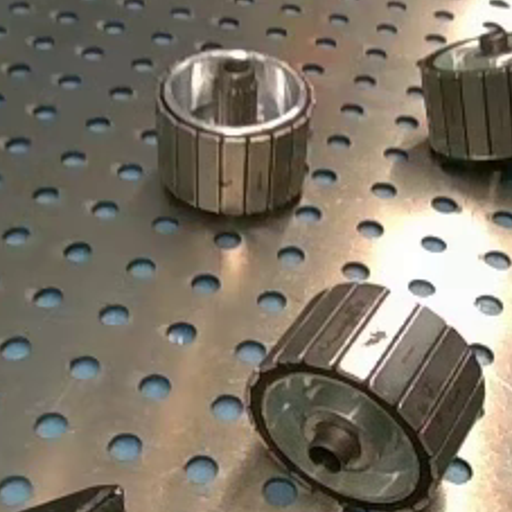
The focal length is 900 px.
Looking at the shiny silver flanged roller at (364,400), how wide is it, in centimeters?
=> 3.6 cm
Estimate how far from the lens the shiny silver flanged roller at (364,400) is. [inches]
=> 6.1 in
